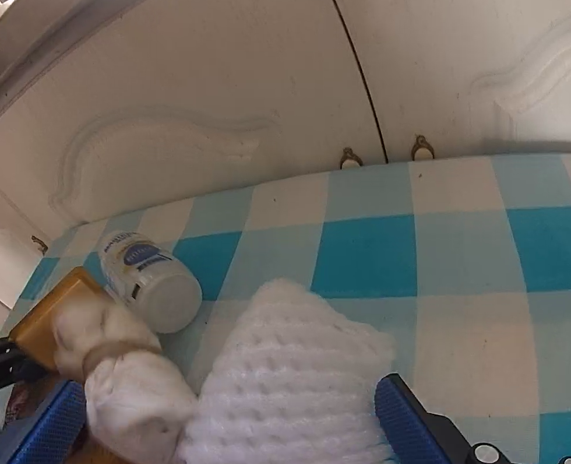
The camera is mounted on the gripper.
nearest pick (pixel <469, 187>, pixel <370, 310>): Pixel <370, 310>
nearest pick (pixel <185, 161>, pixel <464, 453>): Pixel <464, 453>
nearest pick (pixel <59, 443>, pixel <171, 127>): Pixel <59, 443>
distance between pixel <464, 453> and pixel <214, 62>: 23.8 centimetres
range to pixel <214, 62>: 21.6 centimetres
